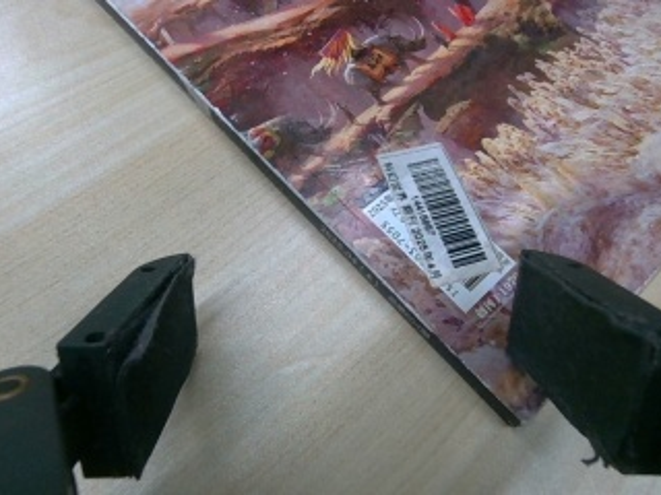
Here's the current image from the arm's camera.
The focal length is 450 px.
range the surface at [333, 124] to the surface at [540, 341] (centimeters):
7.8
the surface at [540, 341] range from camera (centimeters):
8.2
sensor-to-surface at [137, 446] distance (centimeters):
6.5
